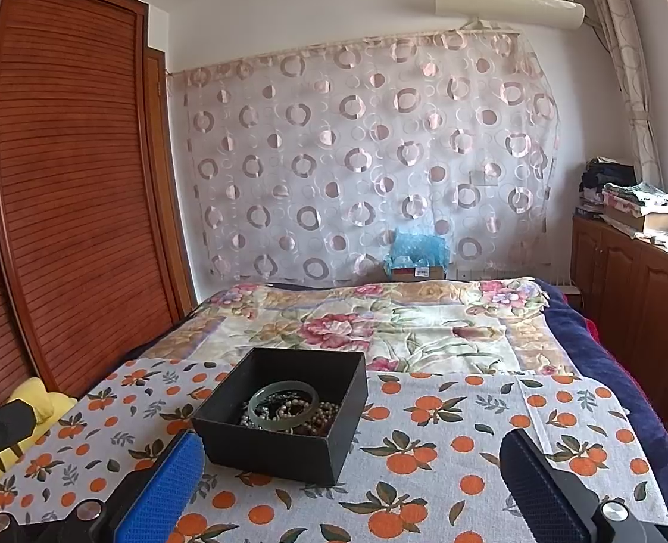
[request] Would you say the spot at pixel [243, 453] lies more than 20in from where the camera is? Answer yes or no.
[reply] No
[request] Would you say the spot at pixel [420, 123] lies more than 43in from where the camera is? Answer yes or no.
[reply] Yes
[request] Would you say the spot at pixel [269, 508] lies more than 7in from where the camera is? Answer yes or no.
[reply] Yes
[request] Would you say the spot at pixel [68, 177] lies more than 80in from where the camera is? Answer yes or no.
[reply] No
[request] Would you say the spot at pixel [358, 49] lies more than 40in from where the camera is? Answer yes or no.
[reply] Yes
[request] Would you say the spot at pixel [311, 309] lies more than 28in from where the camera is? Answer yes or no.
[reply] Yes
